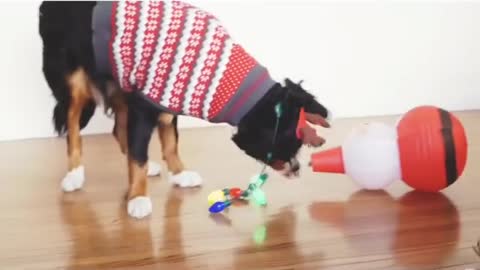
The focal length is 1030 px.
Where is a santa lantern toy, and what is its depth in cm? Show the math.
Position in the image: (402, 152)
Edges: (310, 164), (466, 142)
Size in the image = sqrt((466 - 310)^2 + (164 - 142)^2) = 158 px
Physical size ≈ 47.0 cm
Distance from the camera = focal length * physical size / size in the image = 1030 * 47.0 / 158 = 306.4 cm
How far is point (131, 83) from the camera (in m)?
3.00
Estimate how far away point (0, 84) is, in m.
3.85
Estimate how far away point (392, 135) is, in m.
3.10
